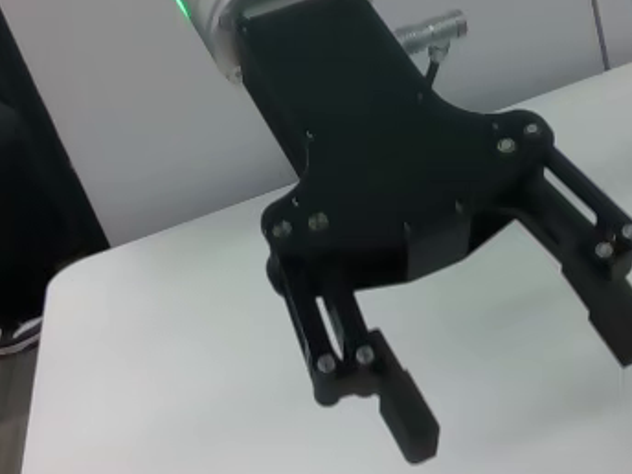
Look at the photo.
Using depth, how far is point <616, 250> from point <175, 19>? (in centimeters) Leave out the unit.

46.4

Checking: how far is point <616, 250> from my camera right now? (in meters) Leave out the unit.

0.356

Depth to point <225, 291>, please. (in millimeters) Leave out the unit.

669

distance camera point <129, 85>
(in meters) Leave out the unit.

0.771

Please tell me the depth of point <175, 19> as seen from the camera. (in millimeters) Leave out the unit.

751

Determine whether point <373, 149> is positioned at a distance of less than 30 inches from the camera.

Yes

